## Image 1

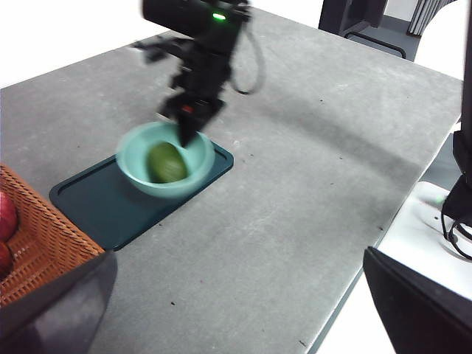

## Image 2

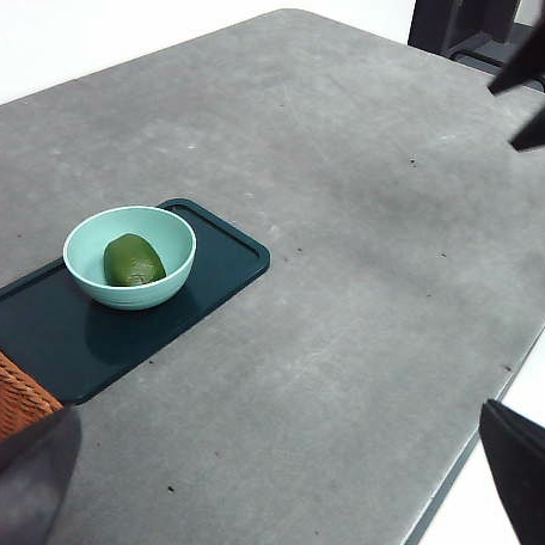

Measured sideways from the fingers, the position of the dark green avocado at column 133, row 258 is 15 centimetres left.
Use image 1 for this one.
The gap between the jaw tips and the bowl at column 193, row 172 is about 42 centimetres.
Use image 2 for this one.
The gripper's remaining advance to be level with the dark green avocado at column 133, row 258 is 40 centimetres.
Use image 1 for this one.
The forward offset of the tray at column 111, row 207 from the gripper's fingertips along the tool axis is 36 centimetres.
